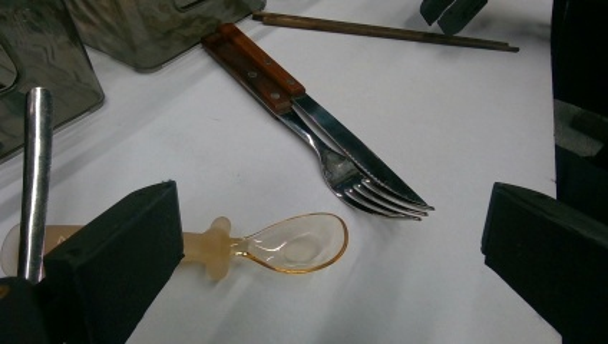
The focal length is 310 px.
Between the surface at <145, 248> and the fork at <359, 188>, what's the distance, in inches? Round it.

5

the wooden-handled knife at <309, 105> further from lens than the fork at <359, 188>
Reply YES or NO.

YES.

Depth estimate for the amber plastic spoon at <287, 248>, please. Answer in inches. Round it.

6

